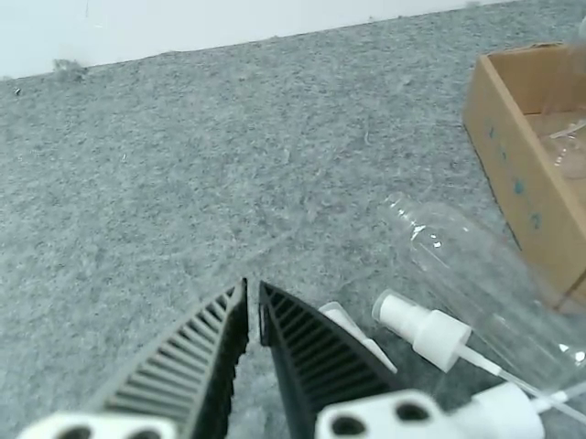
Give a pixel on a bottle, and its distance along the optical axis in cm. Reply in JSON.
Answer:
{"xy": [477, 275], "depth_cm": 19.7}

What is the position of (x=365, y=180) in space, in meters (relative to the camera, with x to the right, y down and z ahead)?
(0.042, -0.024, 0.237)

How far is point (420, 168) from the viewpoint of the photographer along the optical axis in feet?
0.774

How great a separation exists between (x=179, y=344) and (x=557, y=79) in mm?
254

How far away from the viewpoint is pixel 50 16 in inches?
13.48

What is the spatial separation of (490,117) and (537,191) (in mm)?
57

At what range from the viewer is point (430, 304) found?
7.59 inches

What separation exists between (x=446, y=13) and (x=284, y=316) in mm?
313

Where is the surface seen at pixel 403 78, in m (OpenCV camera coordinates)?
(0.076, -0.100, 0.285)

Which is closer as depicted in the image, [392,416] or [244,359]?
[392,416]

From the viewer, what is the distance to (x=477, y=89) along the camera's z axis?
9.22 inches

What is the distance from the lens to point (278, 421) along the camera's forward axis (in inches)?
6.81

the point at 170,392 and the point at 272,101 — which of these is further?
the point at 272,101

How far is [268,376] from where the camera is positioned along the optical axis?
184mm

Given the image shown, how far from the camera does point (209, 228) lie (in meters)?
0.235

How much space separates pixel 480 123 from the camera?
23.0cm

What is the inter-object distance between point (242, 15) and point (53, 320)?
0.930 ft
